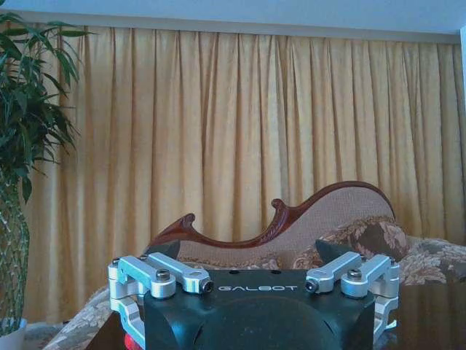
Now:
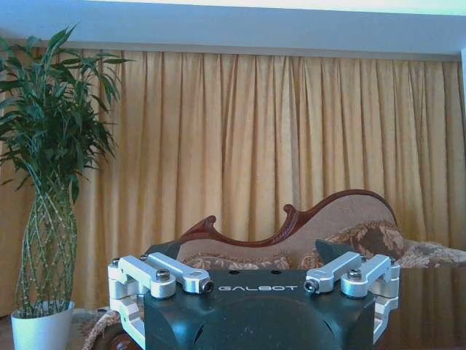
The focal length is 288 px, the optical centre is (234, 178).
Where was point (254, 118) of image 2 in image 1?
[237, 104]
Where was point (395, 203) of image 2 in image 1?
[390, 195]
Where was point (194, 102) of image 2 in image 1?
[170, 86]
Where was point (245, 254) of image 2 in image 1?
[228, 257]
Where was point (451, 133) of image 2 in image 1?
[446, 120]
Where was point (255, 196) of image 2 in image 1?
[240, 190]
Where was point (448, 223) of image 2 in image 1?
[444, 216]
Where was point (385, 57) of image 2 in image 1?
[378, 37]
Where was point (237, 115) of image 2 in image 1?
[219, 101]
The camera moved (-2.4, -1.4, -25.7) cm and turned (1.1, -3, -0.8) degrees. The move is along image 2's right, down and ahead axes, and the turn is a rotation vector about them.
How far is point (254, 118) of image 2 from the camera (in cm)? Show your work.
Same point in image 1: (237, 104)
Lens distortion: small
Without the rotation = (237, 104) rotated by (-1.1, 3, 0.8) degrees = (253, 110)
Shift in y = 110 - 118 = -8 px, too small to triangulate
Estimated depth ≈ 264.9 cm
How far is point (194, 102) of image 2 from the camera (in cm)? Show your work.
Same point in image 1: (170, 86)
Lens distortion: small
Without the rotation = (170, 86) rotated by (-1.1, 3, 0.8) degrees = (187, 92)
Shift in y = 92 - 102 = -10 px
Pixels from centre = 92 - 178 = -86 px
Depth = (focal length * move down - pixels from centre * move ahead) / shift = (288 * (-1.4) - (-86) * (-25.7)) / (-10) = (-403.2 - 2210.2) / (-10) = -2613.4 / (-10) = 261.3 cm
